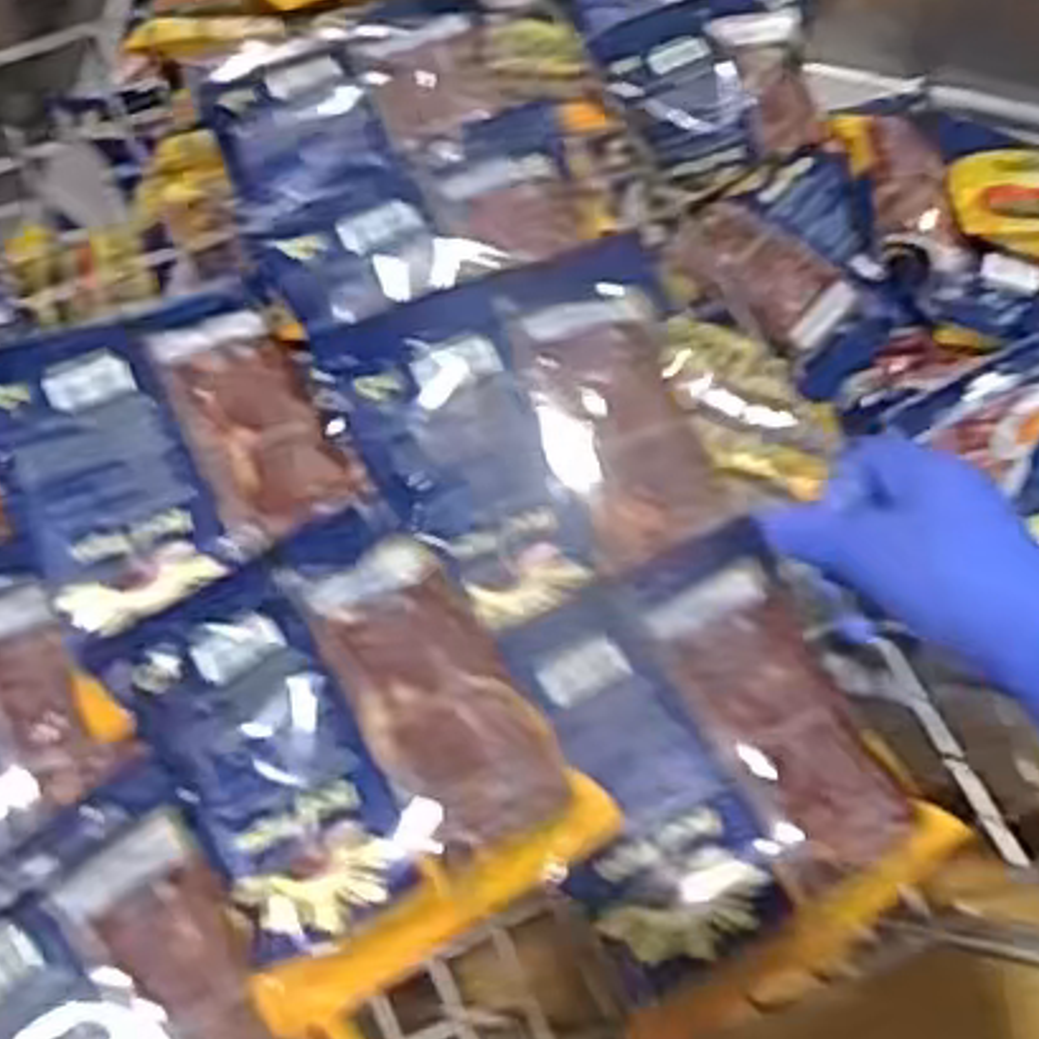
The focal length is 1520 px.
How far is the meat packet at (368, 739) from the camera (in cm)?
58.1
